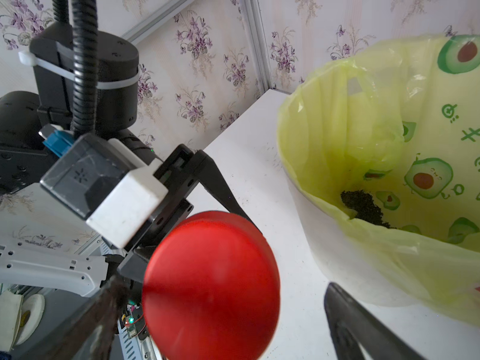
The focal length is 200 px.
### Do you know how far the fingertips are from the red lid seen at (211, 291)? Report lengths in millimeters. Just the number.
5

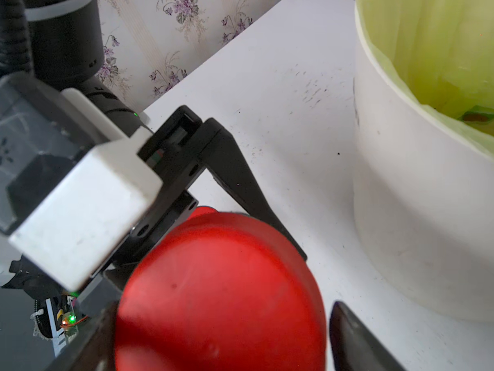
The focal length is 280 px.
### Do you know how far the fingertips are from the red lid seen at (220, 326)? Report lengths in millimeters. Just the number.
14

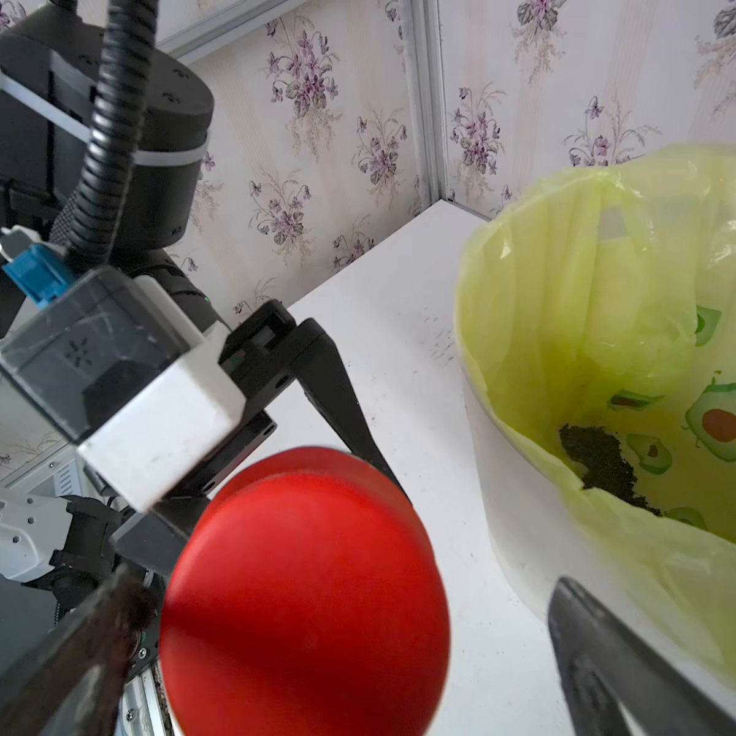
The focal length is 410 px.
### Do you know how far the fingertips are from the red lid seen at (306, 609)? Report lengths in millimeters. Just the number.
9

